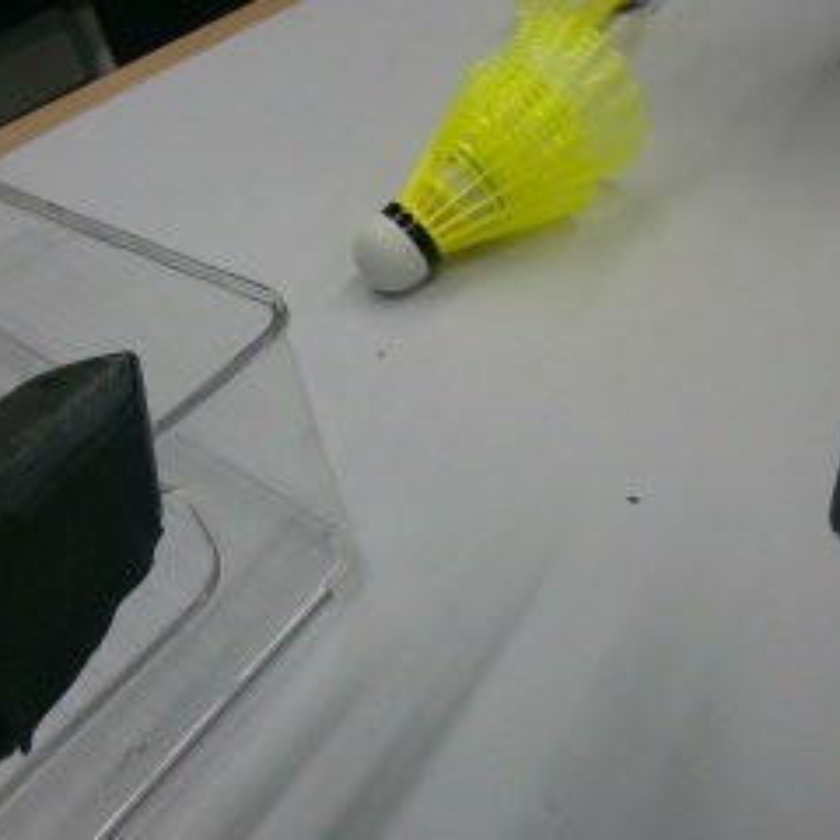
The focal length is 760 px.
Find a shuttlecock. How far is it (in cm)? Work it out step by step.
Position in the image: (540, 131)
Endpoints: (450, 113), (581, 205)
Size in pixels = √((581 − 450)² + (205 − 113)²) = 160 px
True size ≈ 5.6 cm
Depth = focal length × true size / size in pixels = 760 × 5.6 / 160 = 26.6 cm
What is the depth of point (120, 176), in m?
0.367
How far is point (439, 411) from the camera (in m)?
0.225
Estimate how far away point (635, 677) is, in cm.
16.0
